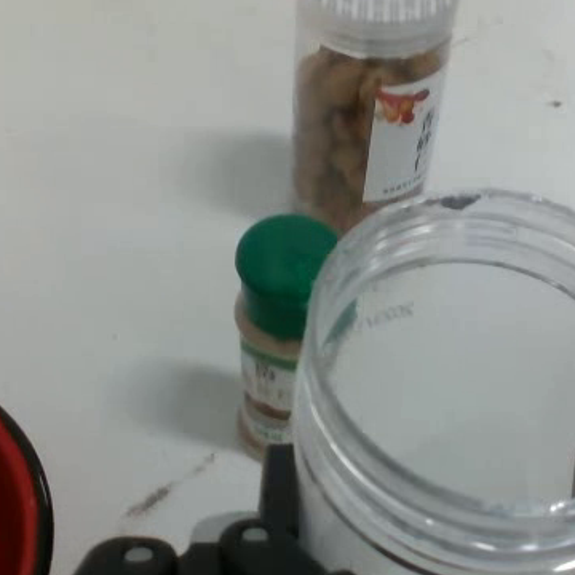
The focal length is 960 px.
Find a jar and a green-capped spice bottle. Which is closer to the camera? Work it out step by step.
Jar: pixel (372, 55), depth ≈ 36.8 cm
Green-capped spice bottle: pixel (280, 254), depth ≈ 30.4 cm
Compare the depths: 30.4 < 36.8
Closer: green-capped spice bottle
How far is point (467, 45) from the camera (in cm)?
54.9
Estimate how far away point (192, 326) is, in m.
0.42
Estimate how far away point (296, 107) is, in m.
0.42
